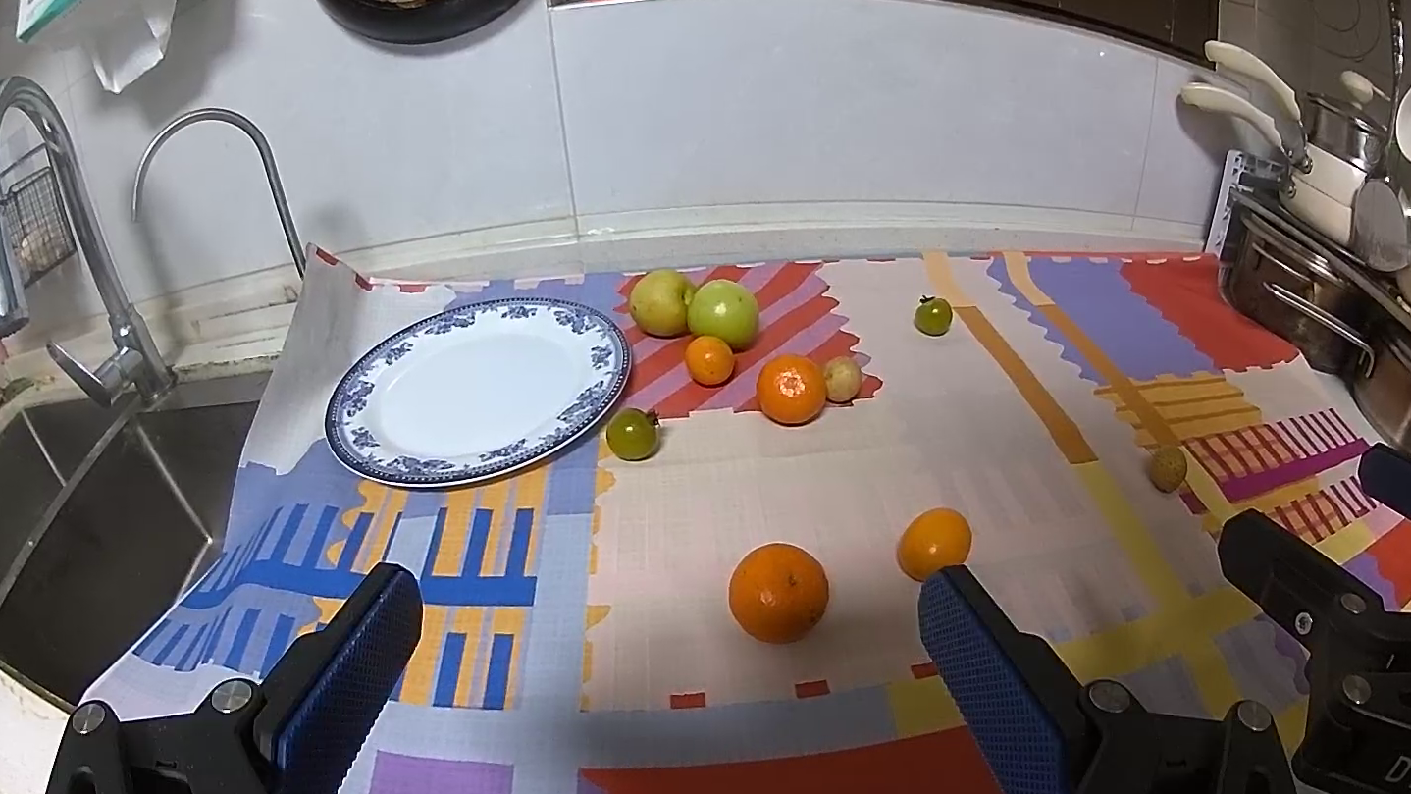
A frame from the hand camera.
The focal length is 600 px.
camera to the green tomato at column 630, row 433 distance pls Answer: 0.331 m
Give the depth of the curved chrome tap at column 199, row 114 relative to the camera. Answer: 0.301 m
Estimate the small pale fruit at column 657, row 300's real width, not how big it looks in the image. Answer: 0.043 m
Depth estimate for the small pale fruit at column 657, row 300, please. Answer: 0.423 m
